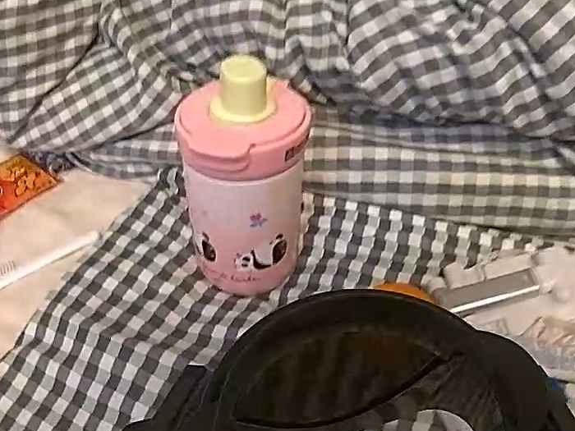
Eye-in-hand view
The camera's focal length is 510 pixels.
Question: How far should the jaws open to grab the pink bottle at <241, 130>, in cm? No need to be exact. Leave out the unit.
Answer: 7

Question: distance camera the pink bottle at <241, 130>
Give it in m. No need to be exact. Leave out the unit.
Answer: 0.28

